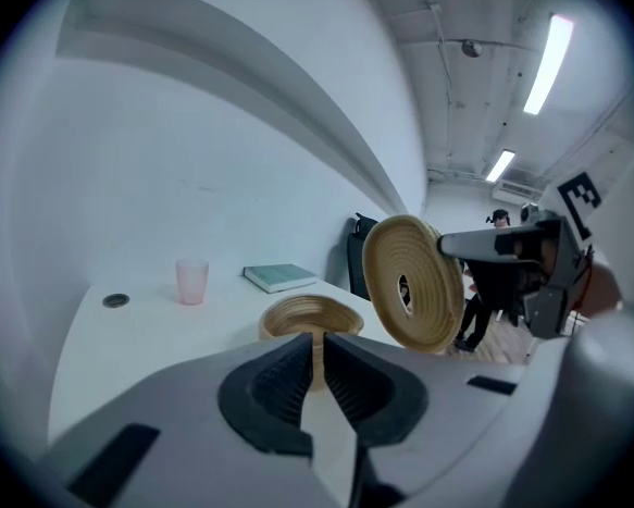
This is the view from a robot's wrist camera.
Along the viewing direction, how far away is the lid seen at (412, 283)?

219 mm.

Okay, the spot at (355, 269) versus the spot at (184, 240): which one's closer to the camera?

The spot at (184, 240).

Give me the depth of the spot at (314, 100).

503 mm.

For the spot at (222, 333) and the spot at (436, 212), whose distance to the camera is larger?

The spot at (436, 212).

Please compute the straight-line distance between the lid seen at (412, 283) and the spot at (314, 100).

725 mm.

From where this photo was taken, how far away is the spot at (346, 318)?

327 mm.

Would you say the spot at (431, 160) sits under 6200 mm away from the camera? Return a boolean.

True

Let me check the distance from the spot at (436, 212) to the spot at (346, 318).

5093 mm.

